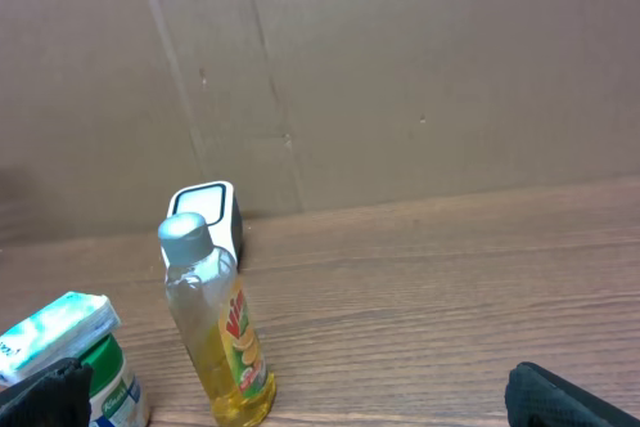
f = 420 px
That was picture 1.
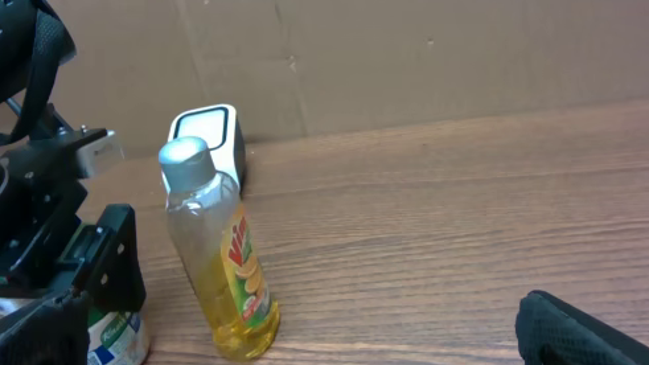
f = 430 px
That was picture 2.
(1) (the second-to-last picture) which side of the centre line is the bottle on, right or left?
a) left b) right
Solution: a
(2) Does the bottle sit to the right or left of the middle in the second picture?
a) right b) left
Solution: b
